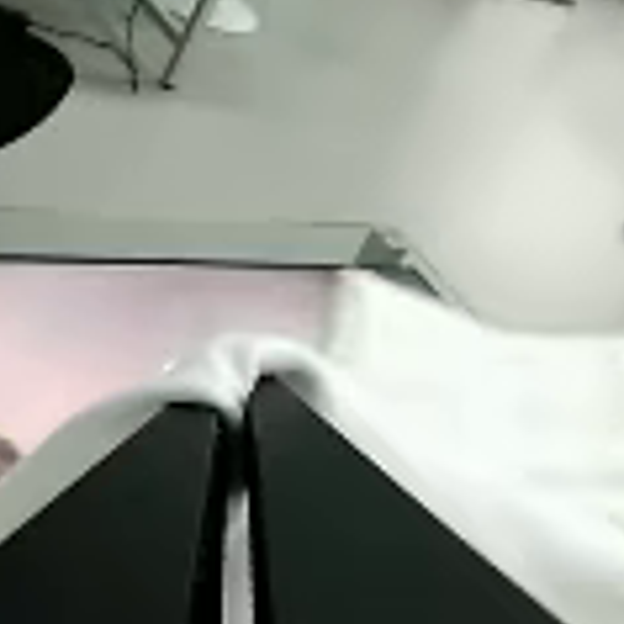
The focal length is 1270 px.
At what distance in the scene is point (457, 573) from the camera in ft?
0.400

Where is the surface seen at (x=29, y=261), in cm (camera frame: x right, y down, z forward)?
(-26.8, -4.7, 119.3)

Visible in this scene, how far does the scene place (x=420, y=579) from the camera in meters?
0.120

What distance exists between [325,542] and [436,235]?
356.9 centimetres

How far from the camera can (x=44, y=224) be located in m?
1.255

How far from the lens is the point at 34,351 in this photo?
108.7cm

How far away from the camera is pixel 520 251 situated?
384.5cm

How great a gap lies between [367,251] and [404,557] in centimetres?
141.9

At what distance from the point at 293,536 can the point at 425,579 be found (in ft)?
0.052

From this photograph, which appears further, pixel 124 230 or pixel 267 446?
pixel 124 230

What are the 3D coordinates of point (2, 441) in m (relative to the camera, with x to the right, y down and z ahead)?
(-0.239, 0.101, 0.980)

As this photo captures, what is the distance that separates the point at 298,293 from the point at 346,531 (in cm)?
124.7

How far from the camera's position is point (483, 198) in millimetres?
4078

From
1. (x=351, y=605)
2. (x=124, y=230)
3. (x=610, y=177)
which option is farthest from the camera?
(x=610, y=177)

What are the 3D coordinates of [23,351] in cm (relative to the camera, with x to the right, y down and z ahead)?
(-24.6, 3.4, 108.0)

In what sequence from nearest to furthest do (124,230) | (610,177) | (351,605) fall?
(351,605) < (124,230) < (610,177)

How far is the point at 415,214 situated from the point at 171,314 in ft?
8.426

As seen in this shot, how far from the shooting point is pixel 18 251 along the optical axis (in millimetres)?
1196

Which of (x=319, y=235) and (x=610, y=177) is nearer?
(x=319, y=235)

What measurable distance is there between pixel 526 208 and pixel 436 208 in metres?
0.452

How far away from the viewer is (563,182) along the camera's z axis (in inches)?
178.42

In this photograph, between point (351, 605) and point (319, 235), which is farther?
point (319, 235)

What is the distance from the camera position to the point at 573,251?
4.028 meters
